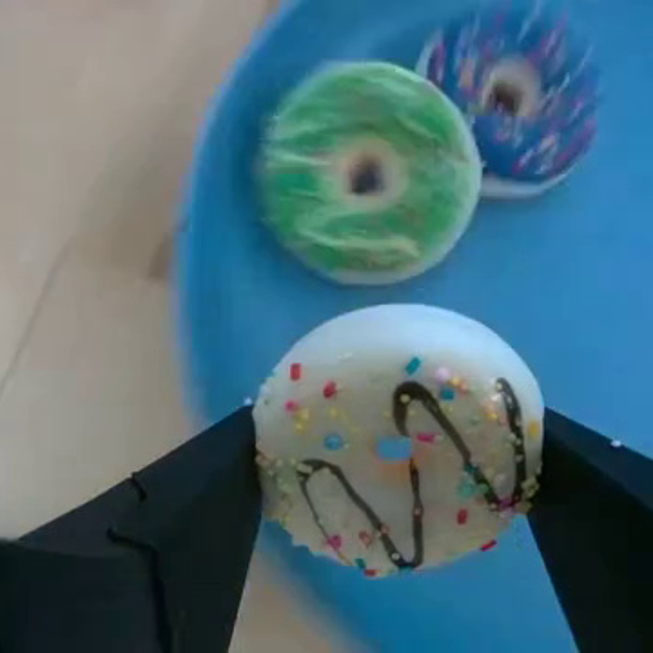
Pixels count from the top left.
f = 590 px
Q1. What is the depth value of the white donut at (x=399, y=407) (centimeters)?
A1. 8.7 cm

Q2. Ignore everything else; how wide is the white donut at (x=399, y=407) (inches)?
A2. 1.7 in

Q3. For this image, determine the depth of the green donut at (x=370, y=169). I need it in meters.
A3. 0.136 m

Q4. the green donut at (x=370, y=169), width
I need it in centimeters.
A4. 5.0 cm

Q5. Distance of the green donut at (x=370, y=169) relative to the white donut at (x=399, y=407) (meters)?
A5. 0.070 m

